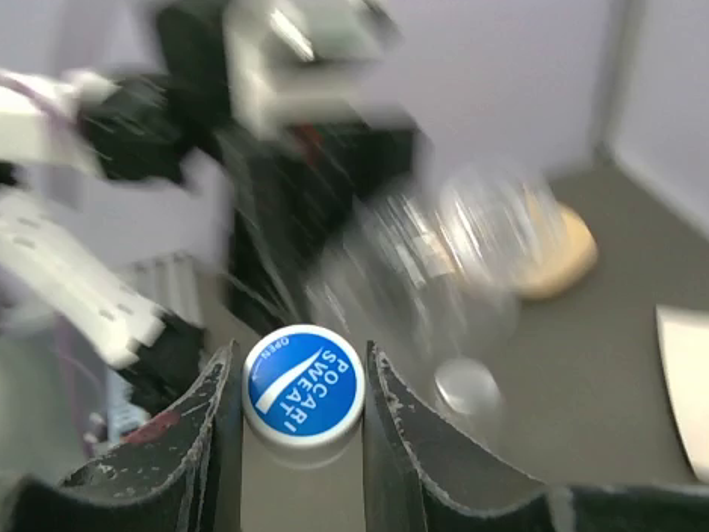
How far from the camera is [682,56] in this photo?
0.85m

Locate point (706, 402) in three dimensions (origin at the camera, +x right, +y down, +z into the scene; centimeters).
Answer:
(37.1, 14.5, 63.6)

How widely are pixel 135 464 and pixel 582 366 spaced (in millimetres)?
694

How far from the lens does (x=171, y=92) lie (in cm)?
35.0

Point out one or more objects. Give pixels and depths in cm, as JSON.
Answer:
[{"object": "blue cap", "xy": [304, 389], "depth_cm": 12.8}]

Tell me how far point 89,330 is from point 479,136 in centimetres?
66.3

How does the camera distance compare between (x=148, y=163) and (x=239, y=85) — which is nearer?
(x=239, y=85)

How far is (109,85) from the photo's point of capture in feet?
1.29

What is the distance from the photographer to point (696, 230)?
0.85 m

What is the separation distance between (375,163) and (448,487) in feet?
0.82

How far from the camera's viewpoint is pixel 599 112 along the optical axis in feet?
3.31

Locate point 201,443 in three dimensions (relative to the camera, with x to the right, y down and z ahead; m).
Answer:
(-0.023, 0.026, 0.086)

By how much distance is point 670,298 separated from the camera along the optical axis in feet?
2.50

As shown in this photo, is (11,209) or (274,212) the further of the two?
(11,209)

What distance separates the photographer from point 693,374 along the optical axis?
66.0 cm

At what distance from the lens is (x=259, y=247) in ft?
0.90

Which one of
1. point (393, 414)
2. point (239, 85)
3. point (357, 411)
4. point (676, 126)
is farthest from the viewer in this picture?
point (676, 126)

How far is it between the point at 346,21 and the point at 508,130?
771 mm
